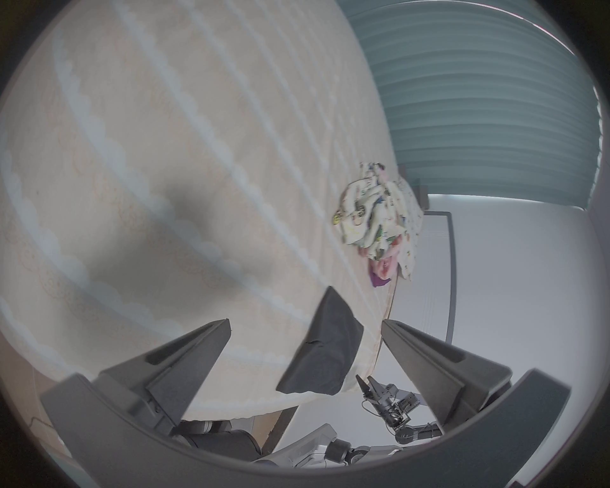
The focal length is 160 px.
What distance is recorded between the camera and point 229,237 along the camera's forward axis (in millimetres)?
153

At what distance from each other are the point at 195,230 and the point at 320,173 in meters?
0.22

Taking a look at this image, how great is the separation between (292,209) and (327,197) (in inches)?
3.93

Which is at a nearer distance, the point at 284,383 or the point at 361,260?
the point at 284,383

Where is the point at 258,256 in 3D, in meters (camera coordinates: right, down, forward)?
(-0.052, 0.013, 0.182)

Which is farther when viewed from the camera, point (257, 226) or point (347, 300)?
point (347, 300)

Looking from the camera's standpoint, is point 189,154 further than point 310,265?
No

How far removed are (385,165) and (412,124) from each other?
0.85 metres

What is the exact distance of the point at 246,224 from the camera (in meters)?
0.17

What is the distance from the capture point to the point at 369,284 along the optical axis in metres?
0.58

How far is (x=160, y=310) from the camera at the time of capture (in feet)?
0.33

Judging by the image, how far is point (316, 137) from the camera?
0.25 metres

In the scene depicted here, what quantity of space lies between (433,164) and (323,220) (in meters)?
1.66

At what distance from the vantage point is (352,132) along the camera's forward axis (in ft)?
1.22

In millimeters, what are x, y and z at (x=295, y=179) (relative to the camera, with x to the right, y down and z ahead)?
(-12, -90, 220)

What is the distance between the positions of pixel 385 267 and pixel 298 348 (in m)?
0.37

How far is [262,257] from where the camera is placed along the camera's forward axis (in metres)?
0.19

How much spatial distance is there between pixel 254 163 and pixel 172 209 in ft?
0.32

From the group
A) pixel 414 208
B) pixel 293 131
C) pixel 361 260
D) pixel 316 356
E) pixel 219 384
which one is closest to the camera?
pixel 219 384

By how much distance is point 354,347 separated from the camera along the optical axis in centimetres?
41.7

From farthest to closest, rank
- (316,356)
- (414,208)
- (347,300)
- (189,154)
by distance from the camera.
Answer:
1. (414,208)
2. (347,300)
3. (316,356)
4. (189,154)

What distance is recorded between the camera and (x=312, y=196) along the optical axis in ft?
0.83

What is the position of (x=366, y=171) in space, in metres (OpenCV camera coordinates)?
(0.181, -0.212, 0.438)
